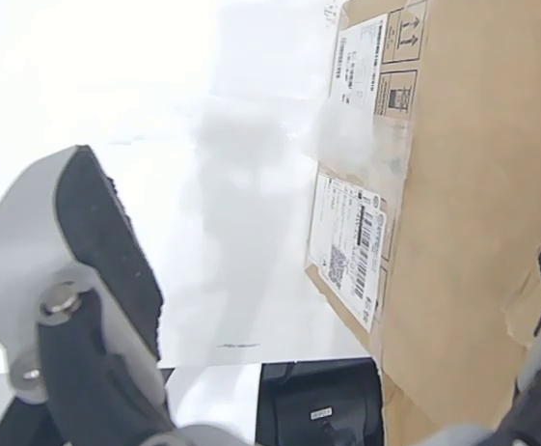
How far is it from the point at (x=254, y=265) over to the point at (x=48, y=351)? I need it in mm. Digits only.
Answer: 333
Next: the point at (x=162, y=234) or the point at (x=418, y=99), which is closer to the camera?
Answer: point at (x=418, y=99)
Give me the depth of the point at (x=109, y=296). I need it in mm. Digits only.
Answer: 94
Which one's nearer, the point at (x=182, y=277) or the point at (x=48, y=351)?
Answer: point at (x=48, y=351)
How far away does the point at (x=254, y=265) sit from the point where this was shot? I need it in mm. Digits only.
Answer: 415
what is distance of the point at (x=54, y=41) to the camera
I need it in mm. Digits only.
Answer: 335
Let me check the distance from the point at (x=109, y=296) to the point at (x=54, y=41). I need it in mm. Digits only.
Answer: 307
